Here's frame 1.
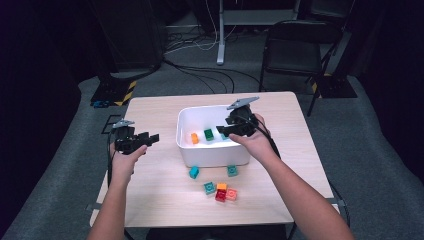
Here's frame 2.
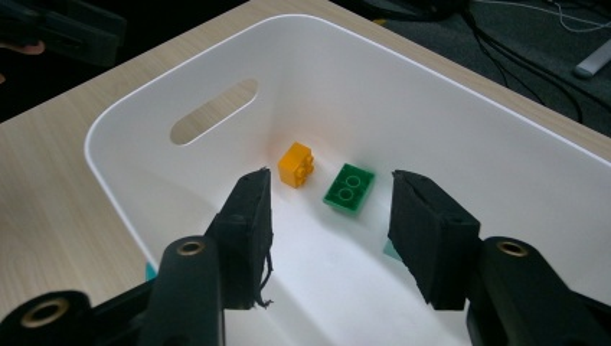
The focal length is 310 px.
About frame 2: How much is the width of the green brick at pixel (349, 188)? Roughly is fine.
about 3 centimetres
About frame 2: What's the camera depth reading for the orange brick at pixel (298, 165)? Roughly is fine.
about 29 centimetres
